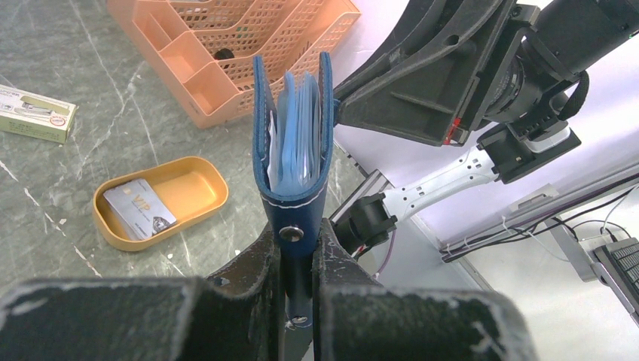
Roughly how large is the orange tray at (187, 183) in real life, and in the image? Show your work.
Actual size ≈ 19.7 cm
Opposite edges: (98, 229), (216, 170)
Size in pixels = sqrt((216 - 98)^2 + (229 - 170)^2) = 132 px
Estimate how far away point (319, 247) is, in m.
0.103
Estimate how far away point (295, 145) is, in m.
0.093
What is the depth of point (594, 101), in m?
0.633
